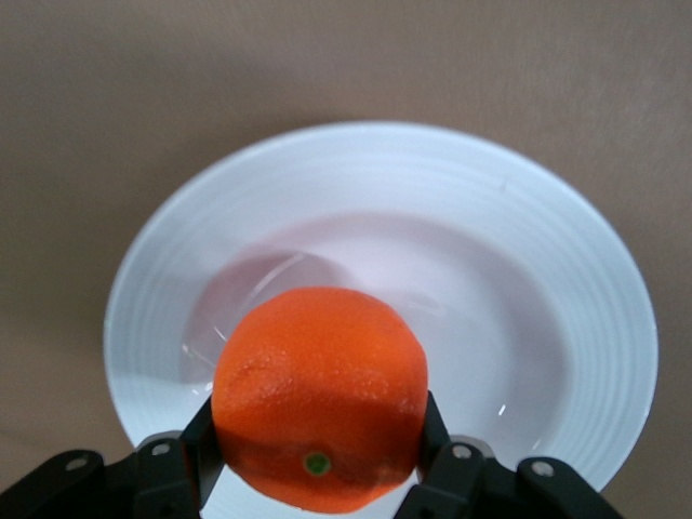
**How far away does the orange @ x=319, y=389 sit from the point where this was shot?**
That's 114 mm.

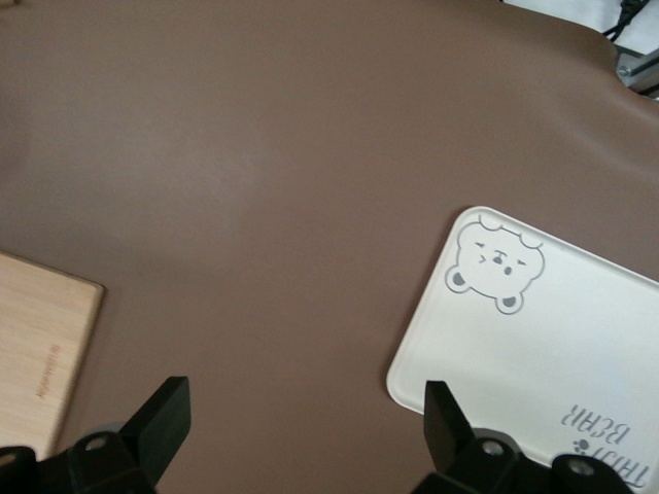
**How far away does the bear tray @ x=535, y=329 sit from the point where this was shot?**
That's 501 mm.

